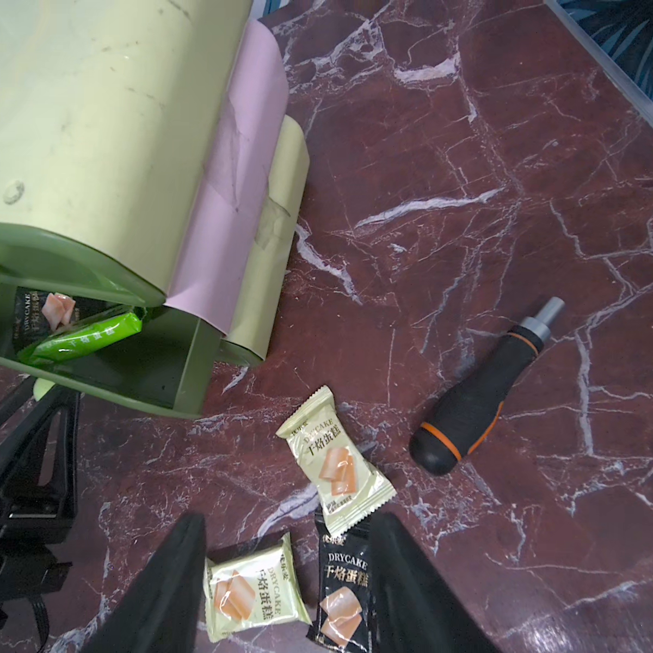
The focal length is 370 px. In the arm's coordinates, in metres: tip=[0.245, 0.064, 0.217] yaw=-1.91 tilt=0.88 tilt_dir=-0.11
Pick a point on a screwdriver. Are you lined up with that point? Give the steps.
Screwdriver: pixel (467, 408)
Going straight down, the gripper lands at: (355, 499)
Error right in the picture ≈ 0.080 m
Error up in the picture ≈ 0.055 m
Picture right, in the arm's axes = (cos(yaw), sin(yaw)) = (cos(-1.91), sin(-1.91)) = (-0.333, -0.943)
Picture up, in the arm's axes = (-sin(yaw), cos(yaw)) = (0.943, -0.333)
Move = error right × picture right + error up × picture up = 0.080 × (-0.333, -0.943) + 0.055 × (0.943, -0.333) = (0.025, -0.094) m
Goal = tip + move = (0.245, 0.064) + (0.025, -0.094) = (0.270, -0.030) m
Distance to move = √(0.025² + (-0.094)²) = 0.097 m
Lined up (within 0.02 m)? 0.097 ≥ 0.02, so no
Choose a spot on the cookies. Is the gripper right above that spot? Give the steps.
Cookies: pixel (336, 462)
Going straight down, the gripper lands at: (355, 499)
Error right in the picture ≈ -0.013 m
Error up in the picture ≈ 0.024 m
Picture right, in the arm's axes = (cos(yaw), sin(yaw)) = (cos(-1.91), sin(-1.91)) = (-0.333, -0.943)
Picture up, in the arm's axes = (-sin(yaw), cos(yaw)) = (0.943, -0.333)
Move = error right × picture right + error up × picture up = -0.013 × (-0.333, -0.943) + 0.024 × (0.943, -0.333) = (0.027, 0.004) m
Goal = tip + move = (0.245, 0.064) + (0.027, 0.004) = (0.272, 0.068) m
Distance to move = √(0.027² + 0.004²) = 0.027 m
Lined up (within 0.02 m)? 0.027 ≥ 0.02, so no
